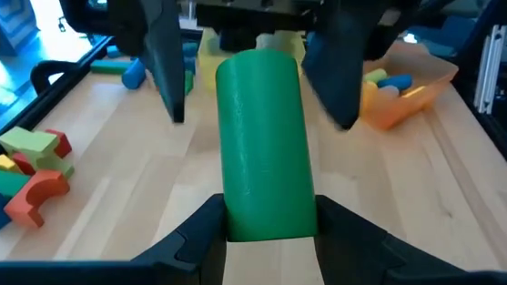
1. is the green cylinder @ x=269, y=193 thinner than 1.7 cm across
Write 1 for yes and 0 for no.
0
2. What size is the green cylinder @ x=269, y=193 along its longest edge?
6.0 cm
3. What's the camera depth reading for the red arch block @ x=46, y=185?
34.3 cm
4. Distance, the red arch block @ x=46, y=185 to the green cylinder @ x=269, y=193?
34.6 cm
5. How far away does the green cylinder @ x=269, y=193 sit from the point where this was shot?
8.6 cm
